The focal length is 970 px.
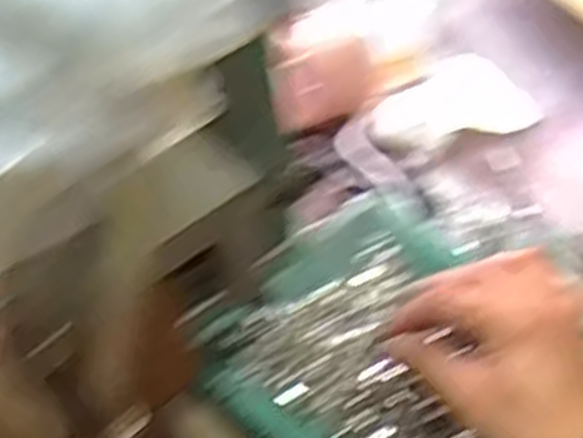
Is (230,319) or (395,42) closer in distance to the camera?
(230,319)

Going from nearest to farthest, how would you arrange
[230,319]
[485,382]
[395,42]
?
[485,382] → [230,319] → [395,42]

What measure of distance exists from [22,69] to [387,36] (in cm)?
62.7

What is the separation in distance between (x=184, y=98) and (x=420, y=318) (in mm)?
291

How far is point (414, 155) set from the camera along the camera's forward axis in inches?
24.00

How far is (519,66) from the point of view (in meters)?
0.735

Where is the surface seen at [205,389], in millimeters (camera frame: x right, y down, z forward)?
(-42, 84, 478)

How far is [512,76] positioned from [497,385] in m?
0.387

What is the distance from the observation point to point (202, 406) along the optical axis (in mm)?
469

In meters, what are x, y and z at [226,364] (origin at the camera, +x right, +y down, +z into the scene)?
(-0.032, 0.073, 0.486)

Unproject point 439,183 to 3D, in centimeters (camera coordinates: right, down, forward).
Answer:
(9.3, -2.2, 60.4)

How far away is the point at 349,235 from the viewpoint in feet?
1.767

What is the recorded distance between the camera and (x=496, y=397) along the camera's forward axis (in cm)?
40.7

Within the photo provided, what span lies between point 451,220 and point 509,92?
0.526ft

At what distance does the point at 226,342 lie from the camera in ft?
1.618

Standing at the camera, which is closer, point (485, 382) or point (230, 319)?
point (485, 382)

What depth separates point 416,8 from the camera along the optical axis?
2.405 feet

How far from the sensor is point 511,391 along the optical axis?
1.334ft

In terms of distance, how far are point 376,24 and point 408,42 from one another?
28mm

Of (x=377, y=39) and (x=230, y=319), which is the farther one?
(x=377, y=39)

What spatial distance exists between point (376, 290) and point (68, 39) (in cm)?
38.9

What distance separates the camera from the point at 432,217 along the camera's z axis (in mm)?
572

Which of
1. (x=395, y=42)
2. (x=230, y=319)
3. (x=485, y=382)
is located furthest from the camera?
(x=395, y=42)
